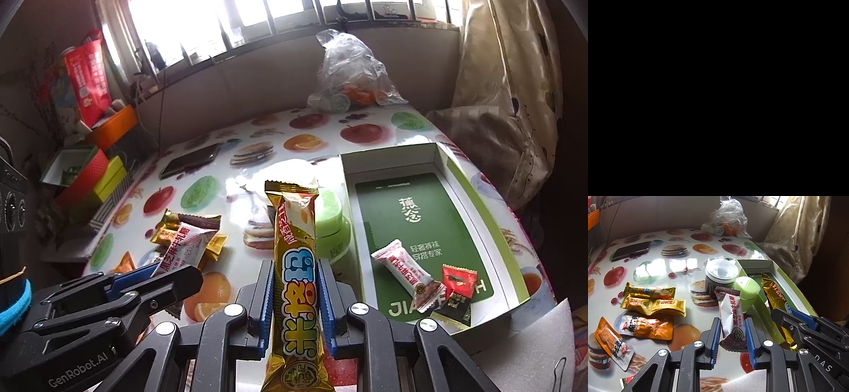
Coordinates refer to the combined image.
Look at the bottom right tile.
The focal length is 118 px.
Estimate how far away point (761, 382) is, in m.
0.156
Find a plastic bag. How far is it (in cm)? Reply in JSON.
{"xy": [728, 220], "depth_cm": 45.9}
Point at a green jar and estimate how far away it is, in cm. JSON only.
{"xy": [747, 290], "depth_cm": 21.3}
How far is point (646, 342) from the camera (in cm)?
15.5
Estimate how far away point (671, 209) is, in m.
0.419
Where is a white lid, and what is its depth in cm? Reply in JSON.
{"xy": [722, 273], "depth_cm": 23.3}
